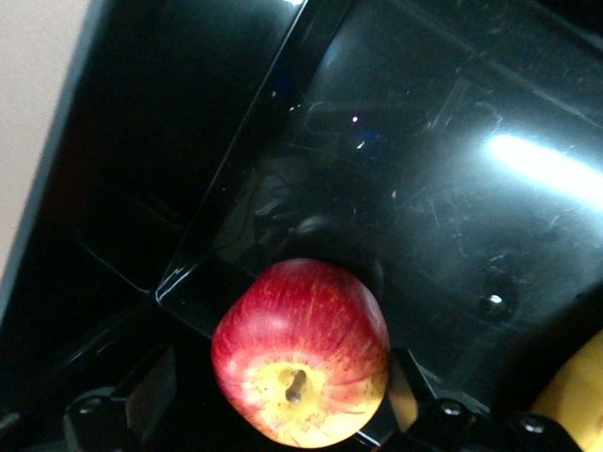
**Question:** closest to cam between pixel column 181, row 436 and pixel column 298, row 320?
**Answer:** pixel column 298, row 320

**Question:** Where in the image can you see the box?
**Answer:** column 443, row 198

**Question:** Estimate how far from the lens the apple is. Report lengths in cm. Leave out the unit.
**Answer:** 12.8

**Question:** Measure how far pixel column 25, row 295 and pixel column 265, row 430 are from each other. Report lengths in cm. Leave out the unit.
**Answer:** 9.5

